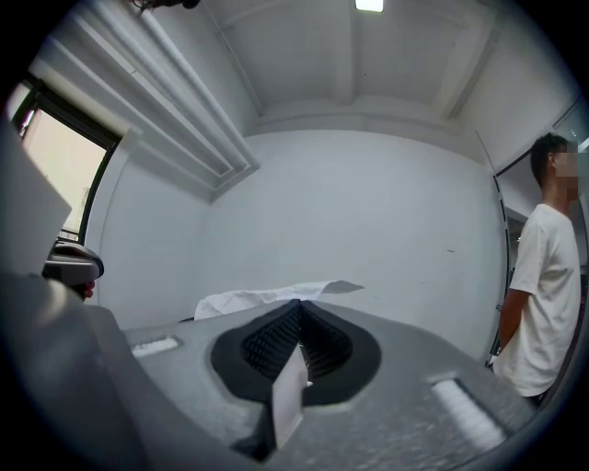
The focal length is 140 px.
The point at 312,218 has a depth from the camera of 1.101 m.
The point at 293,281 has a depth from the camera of 1.036 m.
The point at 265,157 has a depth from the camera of 1.348 m.
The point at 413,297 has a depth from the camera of 0.825 m.
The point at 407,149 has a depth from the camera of 1.045 m.
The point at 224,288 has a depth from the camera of 1.137 m.
